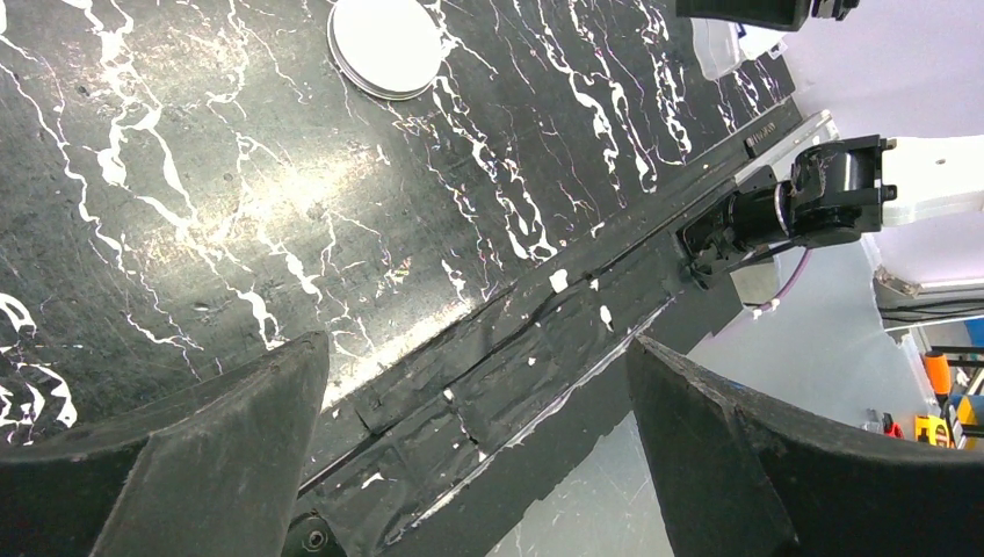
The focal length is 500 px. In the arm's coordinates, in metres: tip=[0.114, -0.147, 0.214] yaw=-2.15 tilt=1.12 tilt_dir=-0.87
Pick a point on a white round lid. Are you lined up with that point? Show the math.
White round lid: pixel (384, 35)
Spot straight below the gripper: (315, 353)
Offset right in the image: about 0.032 m
Offset up in the image: about 0.227 m
Image right, in the arm's axes = (cos(yaw), sin(yaw)) = (cos(-2.15), sin(-2.15)) = (-0.547, -0.837)
Image up, in the arm's axes = (-sin(yaw), cos(yaw)) = (0.837, -0.547)
Move = offset right * image right + offset up * image up = 0.032 * (-0.547, -0.837) + 0.227 * (0.837, -0.547) = (0.172, -0.151) m
Goal = tip + move = (0.114, -0.147) + (0.172, -0.151) = (0.286, -0.298) m
Distance to move = sqrt(0.172^2 + (-0.151)^2) = 0.229 m
Lined up (within 0.02 m)? 0.229 >= 0.02, so no
